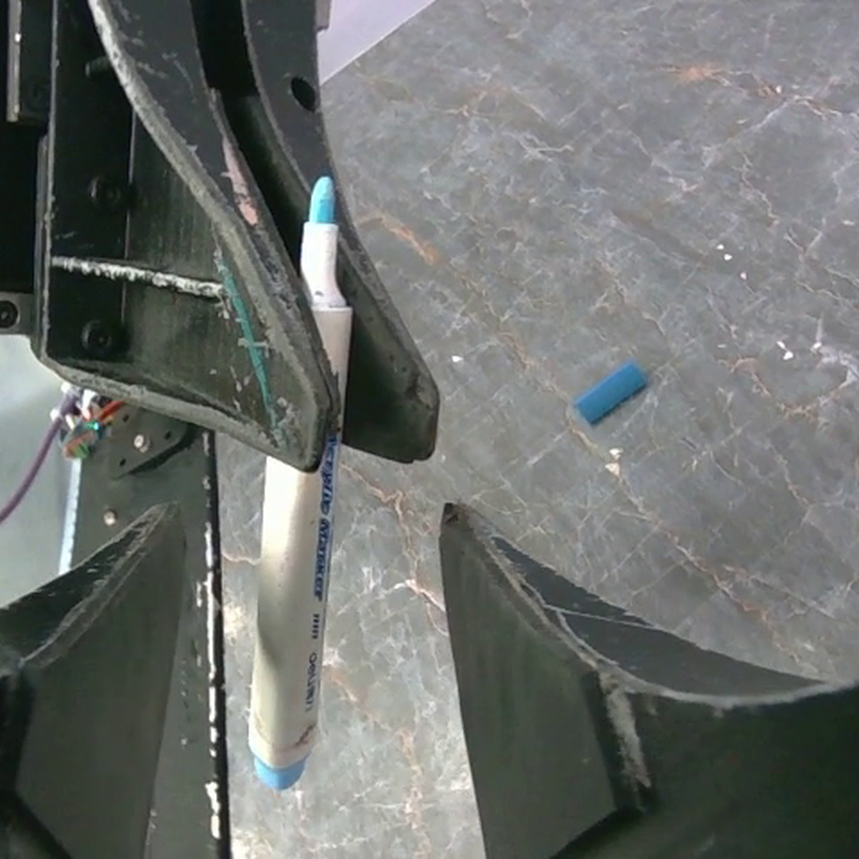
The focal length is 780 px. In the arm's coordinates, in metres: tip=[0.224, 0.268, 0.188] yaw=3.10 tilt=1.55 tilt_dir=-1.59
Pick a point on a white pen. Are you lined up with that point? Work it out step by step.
White pen: at (299, 493)
Where the gripper would land if lowered straight down: (592, 744)
Gap right in the picture: about 0.010 m (as if seen from straight overhead; perspective puts the point's pixel left of the landing spot)
Gap up in the picture: about -0.009 m (as if seen from straight overhead; perspective puts the point's pixel above the landing spot)
Picture right, in the arm's axes = (cos(yaw), sin(yaw)) = (cos(3.10), sin(3.10)) = (-0.999, 0.042)
Picture up, in the arm's axes = (-sin(yaw), cos(yaw)) = (-0.042, -0.999)
Move = gap right * picture right + gap up * picture up = 0.010 * (-0.999, 0.042) + (-0.009) * (-0.042, -0.999) = (-0.010, 0.009) m
New position = tip + move = (0.224, 0.268) + (-0.010, 0.009) = (0.214, 0.277) m
Distance to move = sqrt((-0.010)^2 + 0.009^2) = 0.013 m
Lined up (within 0.02 m)? 0.013 < 0.02, so yes
